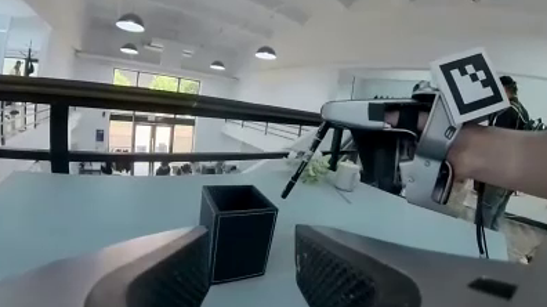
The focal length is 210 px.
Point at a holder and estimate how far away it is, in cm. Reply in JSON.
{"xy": [238, 233], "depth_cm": 25.6}
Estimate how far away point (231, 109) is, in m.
0.824
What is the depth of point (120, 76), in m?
5.888
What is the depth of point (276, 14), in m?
5.396
